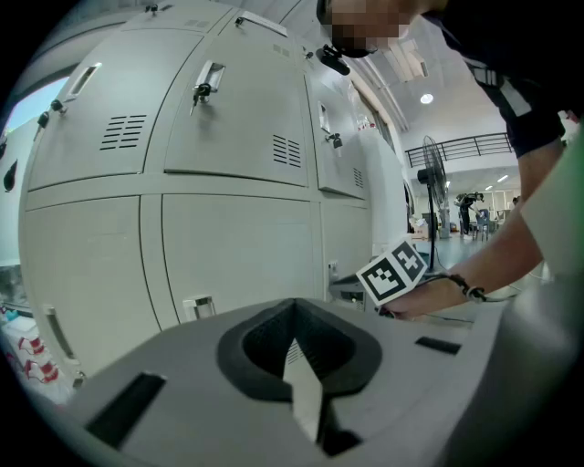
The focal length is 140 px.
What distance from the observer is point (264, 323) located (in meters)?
0.073

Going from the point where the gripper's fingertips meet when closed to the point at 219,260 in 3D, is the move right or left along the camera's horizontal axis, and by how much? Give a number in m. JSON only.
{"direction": "left", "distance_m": 0.110}

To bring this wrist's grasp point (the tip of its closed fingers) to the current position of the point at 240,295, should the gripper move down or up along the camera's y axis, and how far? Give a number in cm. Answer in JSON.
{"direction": "down", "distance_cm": 4.3}

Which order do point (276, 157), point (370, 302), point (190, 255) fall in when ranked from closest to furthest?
point (190, 255)
point (370, 302)
point (276, 157)

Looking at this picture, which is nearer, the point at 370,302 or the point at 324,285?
the point at 370,302

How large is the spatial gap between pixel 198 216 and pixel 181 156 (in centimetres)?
9.0

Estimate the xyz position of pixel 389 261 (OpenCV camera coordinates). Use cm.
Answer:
(13.1, 3.8, 16.1)

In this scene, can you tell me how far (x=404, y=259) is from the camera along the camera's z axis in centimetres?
15.5

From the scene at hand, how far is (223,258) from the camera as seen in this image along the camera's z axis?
0.604 feet

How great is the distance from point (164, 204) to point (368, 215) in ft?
1.766

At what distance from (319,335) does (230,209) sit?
0.613ft

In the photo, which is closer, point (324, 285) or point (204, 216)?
point (204, 216)

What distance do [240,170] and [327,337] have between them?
0.229 m

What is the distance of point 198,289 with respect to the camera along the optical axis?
162 millimetres

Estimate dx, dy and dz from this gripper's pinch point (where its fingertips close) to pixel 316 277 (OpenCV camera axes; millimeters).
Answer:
(46, 45, 182)

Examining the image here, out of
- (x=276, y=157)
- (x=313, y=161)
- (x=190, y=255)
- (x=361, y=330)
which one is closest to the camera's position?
(x=361, y=330)

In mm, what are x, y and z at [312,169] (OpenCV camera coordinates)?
(47, -143, 292)

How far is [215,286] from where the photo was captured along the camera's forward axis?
6.92 inches

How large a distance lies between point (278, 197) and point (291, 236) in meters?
0.075

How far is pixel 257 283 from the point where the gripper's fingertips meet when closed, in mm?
125

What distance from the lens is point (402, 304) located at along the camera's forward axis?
160mm

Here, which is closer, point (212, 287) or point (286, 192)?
point (212, 287)

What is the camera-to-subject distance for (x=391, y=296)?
15.6 cm

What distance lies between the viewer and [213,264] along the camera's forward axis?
6.90 inches

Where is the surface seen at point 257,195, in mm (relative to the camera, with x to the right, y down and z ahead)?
(-55, -60, 216)

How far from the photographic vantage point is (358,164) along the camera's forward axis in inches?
16.57

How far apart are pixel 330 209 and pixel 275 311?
283mm
